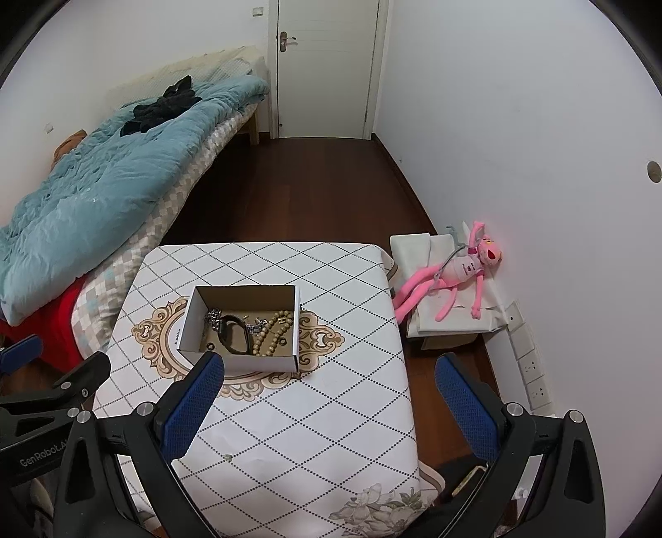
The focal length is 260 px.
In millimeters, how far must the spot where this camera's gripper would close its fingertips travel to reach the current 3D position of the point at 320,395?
269

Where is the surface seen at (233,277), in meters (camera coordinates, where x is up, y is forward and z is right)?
(0.007, 0.491, -0.193)

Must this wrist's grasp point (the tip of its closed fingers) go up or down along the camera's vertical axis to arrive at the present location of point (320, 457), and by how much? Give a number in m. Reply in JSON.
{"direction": "down", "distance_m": 0.214}

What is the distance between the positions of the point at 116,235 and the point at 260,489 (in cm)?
62.5

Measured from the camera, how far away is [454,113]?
842mm

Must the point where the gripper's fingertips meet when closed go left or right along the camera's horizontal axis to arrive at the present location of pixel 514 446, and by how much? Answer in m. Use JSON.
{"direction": "right", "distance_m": 0.052}

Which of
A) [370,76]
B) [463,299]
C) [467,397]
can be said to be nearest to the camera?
[467,397]

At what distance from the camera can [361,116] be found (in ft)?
6.408

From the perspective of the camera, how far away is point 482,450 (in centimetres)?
6.1

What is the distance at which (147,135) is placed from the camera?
895mm

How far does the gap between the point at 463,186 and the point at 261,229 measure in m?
0.976

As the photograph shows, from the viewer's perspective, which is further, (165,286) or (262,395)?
(165,286)

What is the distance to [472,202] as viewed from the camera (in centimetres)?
85.3

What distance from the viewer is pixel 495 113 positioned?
59.4 centimetres

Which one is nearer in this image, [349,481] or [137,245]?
[349,481]

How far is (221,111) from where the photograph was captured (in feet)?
3.419

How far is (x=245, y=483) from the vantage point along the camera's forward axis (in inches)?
10.36

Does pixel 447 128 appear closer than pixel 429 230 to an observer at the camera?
Yes

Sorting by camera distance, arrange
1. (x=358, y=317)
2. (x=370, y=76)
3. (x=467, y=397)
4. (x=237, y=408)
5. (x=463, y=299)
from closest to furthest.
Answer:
(x=467, y=397) → (x=237, y=408) → (x=358, y=317) → (x=463, y=299) → (x=370, y=76)

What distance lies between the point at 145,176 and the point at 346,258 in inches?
23.76

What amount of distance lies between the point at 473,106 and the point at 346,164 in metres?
1.165

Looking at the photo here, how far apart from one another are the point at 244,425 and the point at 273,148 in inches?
83.18

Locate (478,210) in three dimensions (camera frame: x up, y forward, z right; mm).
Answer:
(268, 821, 565)

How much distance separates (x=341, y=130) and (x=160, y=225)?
1.987 metres

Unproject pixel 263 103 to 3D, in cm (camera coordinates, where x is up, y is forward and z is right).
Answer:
(153.7, 176.8, -57.0)

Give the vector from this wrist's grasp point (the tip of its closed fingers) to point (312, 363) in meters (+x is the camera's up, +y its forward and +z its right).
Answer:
(-0.094, 0.264, -0.028)

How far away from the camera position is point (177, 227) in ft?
4.056
